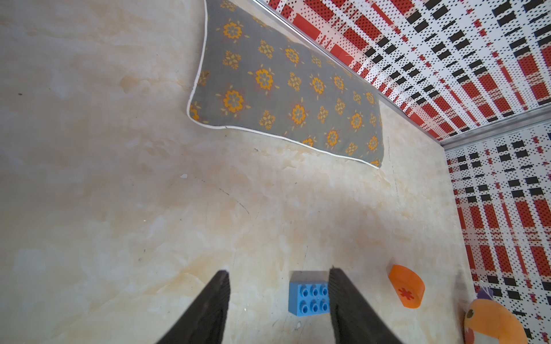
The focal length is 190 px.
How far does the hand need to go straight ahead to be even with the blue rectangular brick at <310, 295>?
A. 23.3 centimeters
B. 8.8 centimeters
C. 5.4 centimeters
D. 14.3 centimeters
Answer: B
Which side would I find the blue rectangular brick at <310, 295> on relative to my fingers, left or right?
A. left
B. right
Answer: B
